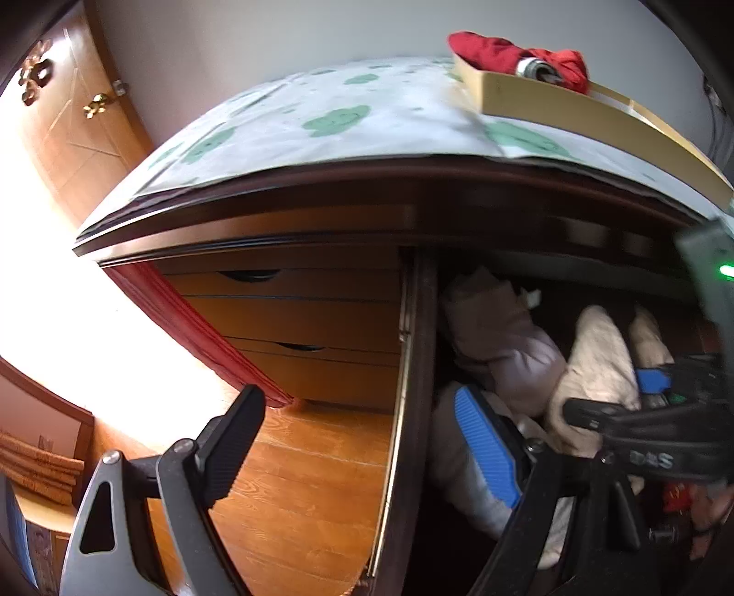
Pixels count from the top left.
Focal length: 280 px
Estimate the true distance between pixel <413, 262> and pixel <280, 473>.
76.9 cm
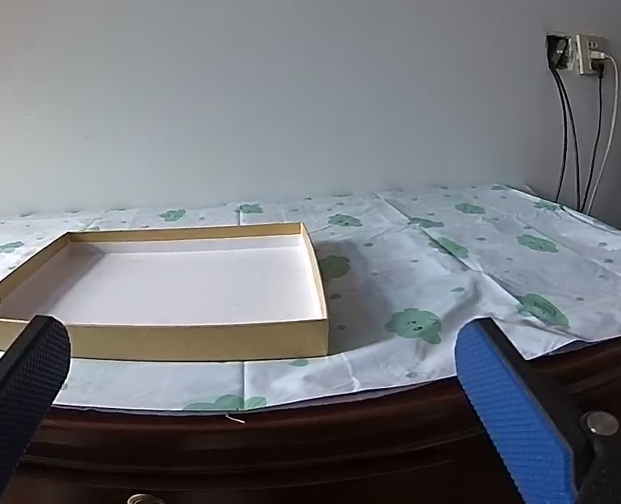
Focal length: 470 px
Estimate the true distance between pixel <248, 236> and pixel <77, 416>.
33.8 cm
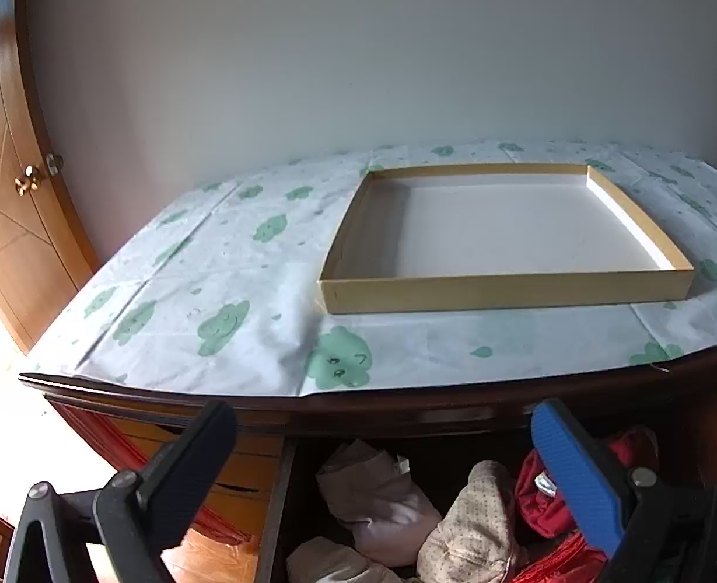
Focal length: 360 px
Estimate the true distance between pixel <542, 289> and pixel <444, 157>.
40.4 cm
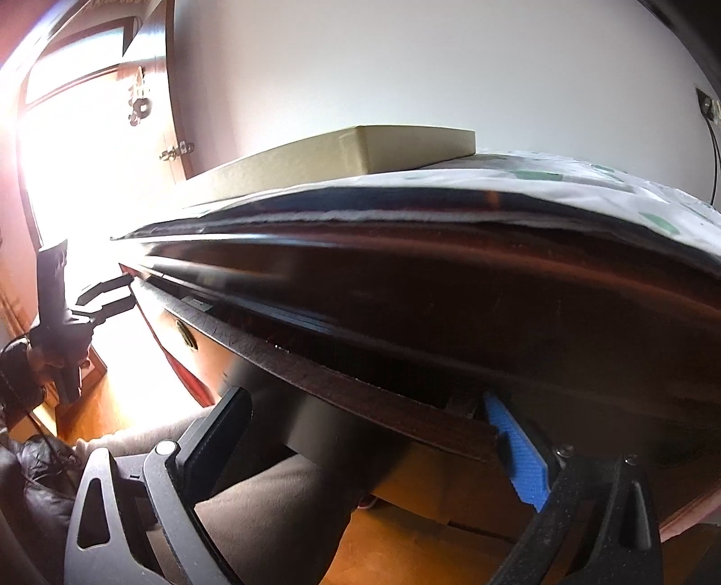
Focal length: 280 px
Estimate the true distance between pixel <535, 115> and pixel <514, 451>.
63.1 cm
